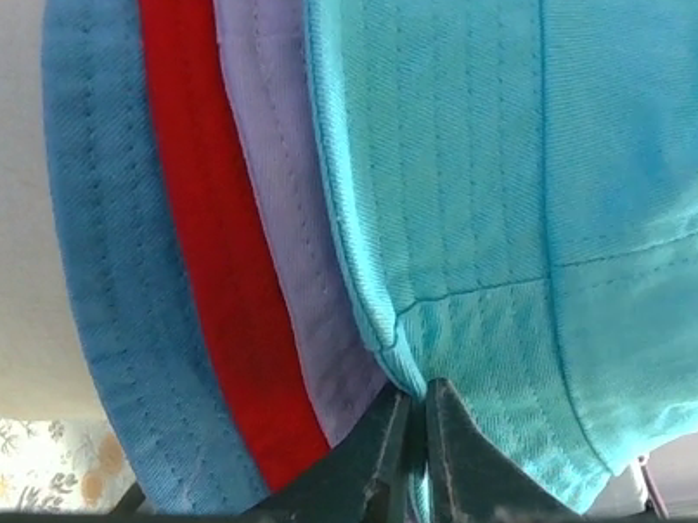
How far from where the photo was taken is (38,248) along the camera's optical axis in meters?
0.17

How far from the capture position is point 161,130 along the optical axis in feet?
0.41

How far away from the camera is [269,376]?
0.13 m

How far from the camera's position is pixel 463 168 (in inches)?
5.13

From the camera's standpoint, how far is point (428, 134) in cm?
13.0

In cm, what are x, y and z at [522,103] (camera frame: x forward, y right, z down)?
(13.0, 3.4, -3.1)

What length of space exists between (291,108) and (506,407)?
2.90 inches

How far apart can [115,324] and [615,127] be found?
0.10 meters

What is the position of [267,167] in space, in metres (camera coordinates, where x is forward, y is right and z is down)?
(0.124, -0.014, -0.017)

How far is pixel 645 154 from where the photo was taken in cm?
13.1

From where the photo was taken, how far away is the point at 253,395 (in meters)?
0.13

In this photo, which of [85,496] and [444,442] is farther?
[85,496]

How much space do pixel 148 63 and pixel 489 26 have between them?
6.3 centimetres

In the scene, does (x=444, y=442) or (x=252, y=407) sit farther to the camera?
(x=252, y=407)

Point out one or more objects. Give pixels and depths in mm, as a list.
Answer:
- lilac hat (262,137): 124 mm
- blue hat (97,224): 125 mm
- red hat (193,137): 124 mm

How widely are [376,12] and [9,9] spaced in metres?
0.08

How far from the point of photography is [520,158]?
131 mm

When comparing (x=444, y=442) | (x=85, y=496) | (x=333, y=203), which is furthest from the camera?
(x=85, y=496)
